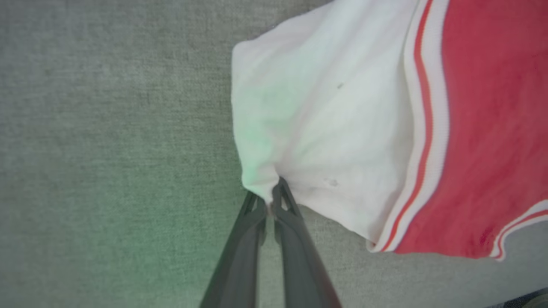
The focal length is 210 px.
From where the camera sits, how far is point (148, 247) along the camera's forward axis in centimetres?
11.8

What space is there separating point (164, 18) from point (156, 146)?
2.45 inches

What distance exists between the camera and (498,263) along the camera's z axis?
16.4 centimetres

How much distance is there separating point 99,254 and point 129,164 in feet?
0.19

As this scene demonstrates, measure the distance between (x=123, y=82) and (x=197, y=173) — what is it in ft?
0.19

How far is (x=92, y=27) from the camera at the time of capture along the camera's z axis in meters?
0.10

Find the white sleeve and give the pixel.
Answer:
[317,124]

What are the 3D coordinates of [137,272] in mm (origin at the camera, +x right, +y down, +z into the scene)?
(-79, 73, 120)

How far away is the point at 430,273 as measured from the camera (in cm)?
15.4

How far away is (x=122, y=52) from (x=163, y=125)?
0.129 ft

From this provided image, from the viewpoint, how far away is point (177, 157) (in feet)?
0.36

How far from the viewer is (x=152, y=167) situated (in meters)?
0.11

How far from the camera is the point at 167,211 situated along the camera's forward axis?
114mm

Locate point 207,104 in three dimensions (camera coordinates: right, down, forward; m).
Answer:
(-0.032, -0.022, 0.106)

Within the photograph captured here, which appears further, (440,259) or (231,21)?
(440,259)

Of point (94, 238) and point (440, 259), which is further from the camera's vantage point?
point (440, 259)

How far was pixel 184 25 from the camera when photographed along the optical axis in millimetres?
99
